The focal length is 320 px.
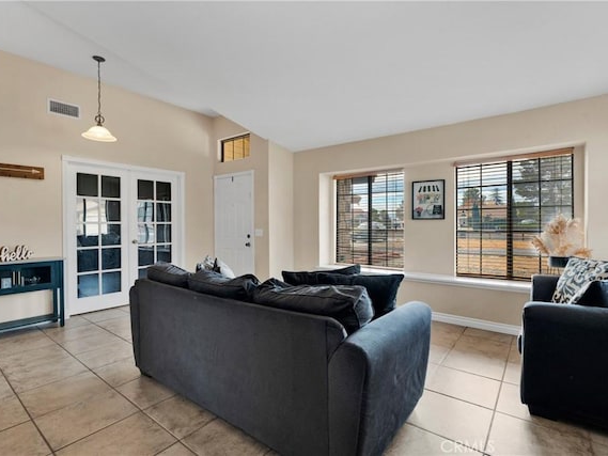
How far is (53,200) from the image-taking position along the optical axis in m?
3.93

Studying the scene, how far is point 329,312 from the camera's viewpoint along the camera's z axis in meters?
1.46

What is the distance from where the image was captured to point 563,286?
227 centimetres

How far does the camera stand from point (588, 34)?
85.4 inches

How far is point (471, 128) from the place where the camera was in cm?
346

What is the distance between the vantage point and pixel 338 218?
16.1ft

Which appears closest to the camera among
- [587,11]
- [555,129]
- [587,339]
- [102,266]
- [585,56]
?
[587,339]

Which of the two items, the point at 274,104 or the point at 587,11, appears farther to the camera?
the point at 274,104

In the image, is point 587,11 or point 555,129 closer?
point 587,11

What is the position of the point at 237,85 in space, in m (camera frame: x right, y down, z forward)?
(-0.71, -1.53, 3.45)

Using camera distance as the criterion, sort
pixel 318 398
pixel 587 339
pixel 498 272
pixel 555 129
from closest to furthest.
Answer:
pixel 318 398 < pixel 587 339 < pixel 555 129 < pixel 498 272

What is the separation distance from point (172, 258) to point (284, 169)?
7.53ft

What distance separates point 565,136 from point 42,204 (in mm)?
5654

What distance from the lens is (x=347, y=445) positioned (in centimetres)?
130

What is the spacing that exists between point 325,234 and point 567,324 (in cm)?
336

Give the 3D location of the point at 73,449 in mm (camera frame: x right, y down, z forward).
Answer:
(-1191, 1143, 1679)

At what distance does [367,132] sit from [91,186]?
3685mm

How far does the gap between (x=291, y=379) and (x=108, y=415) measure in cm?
130

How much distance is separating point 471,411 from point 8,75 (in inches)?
211

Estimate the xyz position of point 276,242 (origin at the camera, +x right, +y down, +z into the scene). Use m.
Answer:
(-0.41, 0.22, 4.78)

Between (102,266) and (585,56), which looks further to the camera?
(102,266)

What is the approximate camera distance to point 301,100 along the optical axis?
11.8ft

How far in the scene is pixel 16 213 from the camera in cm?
365
